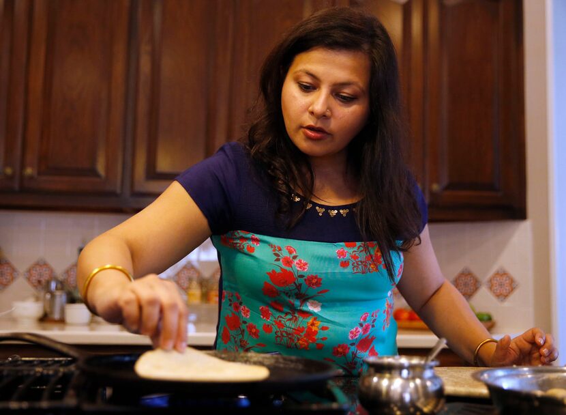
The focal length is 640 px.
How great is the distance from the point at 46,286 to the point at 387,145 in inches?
77.3

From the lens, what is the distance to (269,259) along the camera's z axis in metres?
1.18

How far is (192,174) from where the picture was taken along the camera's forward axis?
118 centimetres

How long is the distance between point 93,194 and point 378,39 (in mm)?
1684

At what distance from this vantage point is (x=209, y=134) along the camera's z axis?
2703 mm

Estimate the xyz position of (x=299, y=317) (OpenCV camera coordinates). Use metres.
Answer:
(0.03, 0.20, 1.17)

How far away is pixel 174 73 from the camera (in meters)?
2.70

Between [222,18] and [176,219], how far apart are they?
1815 mm

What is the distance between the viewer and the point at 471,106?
9.28ft

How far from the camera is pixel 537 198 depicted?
2.76 meters

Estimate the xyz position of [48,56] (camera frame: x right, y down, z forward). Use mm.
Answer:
(-974, -625, 2656)

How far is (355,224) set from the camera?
1.26 meters

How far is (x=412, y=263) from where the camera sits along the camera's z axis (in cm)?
141

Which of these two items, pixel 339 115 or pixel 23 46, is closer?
pixel 339 115

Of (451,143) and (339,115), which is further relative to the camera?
(451,143)

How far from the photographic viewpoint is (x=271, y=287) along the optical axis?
118cm

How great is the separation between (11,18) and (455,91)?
6.27 feet

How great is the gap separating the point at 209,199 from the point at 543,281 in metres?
2.03

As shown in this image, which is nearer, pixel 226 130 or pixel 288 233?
pixel 288 233

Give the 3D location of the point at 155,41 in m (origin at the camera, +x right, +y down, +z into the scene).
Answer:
(-0.54, -0.70, 2.71)

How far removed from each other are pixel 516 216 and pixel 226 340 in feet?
6.41
